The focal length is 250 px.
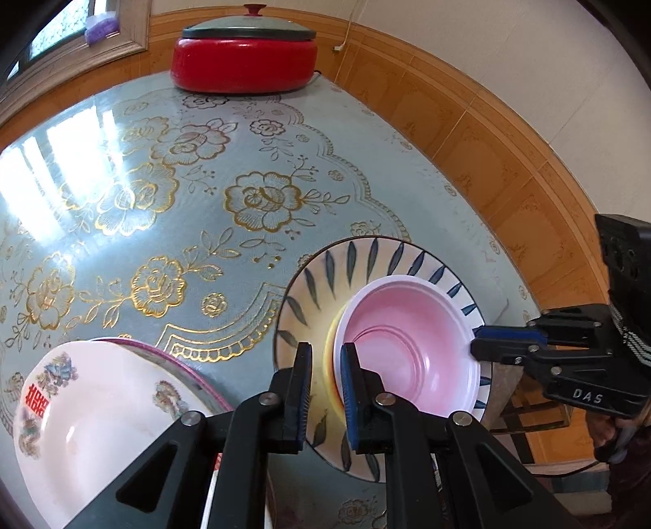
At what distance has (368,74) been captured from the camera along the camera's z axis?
117.2 cm

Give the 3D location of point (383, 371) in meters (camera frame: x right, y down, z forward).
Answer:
(0.044, 0.081, 0.176)

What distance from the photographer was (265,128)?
13.77 inches

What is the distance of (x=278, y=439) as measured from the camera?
62mm

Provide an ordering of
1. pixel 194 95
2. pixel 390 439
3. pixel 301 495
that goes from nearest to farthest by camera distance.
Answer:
pixel 390 439, pixel 301 495, pixel 194 95

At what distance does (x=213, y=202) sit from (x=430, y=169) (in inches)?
15.07

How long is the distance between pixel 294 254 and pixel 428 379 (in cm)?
16.7

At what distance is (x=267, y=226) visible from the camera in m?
0.253

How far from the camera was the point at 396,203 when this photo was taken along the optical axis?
33.3cm

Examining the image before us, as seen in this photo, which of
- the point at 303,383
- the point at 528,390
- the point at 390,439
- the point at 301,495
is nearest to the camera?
the point at 390,439

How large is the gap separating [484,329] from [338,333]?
0.119 meters

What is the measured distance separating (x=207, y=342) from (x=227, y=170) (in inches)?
8.14

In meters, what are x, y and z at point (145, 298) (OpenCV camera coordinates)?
(-0.158, 0.026, 0.178)

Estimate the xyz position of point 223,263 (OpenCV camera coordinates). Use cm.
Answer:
(-9.3, -0.2, 21.8)

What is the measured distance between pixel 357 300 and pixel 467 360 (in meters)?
0.104

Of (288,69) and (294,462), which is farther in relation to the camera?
(288,69)

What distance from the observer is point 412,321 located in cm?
18.8

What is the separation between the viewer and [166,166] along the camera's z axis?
259 mm

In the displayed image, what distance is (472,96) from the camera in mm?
792

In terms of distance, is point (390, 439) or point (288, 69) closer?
point (390, 439)

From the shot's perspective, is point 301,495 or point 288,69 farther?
point 288,69

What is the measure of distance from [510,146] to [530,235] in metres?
0.388

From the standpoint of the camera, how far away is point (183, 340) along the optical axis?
17.3cm
